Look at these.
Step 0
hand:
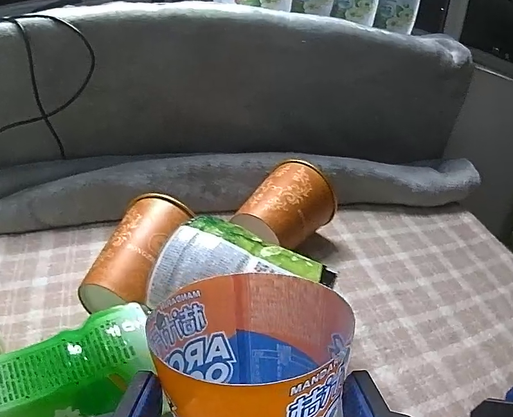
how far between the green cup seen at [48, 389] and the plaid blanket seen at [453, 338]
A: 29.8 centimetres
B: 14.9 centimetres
A: 29.8 centimetres
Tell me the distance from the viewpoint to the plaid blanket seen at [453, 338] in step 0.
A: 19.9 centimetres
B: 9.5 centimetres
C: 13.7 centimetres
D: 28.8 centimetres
D: 28.8 centimetres
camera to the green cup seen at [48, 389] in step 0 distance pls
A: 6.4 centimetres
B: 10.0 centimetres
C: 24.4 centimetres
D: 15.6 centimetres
D: 15.6 centimetres
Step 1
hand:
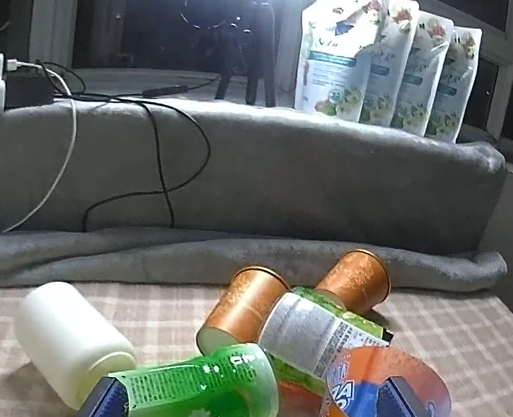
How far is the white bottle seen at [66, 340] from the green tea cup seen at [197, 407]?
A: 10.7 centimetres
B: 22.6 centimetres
A: 10.7 centimetres
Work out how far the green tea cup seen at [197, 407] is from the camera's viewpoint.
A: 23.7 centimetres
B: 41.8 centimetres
A: 23.7 centimetres
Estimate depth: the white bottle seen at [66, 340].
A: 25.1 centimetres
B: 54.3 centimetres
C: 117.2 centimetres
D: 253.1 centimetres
A: 25.1 centimetres
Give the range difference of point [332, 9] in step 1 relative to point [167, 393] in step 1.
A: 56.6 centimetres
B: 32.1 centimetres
B: 32.1 centimetres
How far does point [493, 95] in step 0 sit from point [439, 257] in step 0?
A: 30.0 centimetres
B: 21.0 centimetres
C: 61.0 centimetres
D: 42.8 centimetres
A: 30.0 centimetres
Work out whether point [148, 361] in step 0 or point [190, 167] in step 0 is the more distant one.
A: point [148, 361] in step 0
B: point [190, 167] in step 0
B: point [190, 167] in step 0
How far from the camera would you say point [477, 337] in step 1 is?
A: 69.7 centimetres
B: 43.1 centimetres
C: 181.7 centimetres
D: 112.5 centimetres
B: 43.1 centimetres
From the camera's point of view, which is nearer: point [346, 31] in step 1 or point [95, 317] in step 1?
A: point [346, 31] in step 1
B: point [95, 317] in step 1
B: point [95, 317] in step 1
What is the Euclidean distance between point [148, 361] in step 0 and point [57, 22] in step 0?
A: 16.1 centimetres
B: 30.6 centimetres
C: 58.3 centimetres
B: 30.6 centimetres
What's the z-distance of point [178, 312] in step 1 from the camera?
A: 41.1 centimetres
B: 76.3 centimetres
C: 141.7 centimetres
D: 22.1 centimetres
A: 41.1 centimetres
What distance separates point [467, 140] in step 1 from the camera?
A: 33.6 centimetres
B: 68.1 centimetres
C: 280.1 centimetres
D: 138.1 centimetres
D: 138.1 centimetres
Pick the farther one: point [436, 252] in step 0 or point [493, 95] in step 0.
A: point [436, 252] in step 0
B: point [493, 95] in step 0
B: point [493, 95] in step 0
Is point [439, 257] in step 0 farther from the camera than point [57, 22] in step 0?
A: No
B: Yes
B: Yes
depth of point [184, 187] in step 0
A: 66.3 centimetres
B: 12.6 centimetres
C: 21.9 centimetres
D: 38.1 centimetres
D: 38.1 centimetres
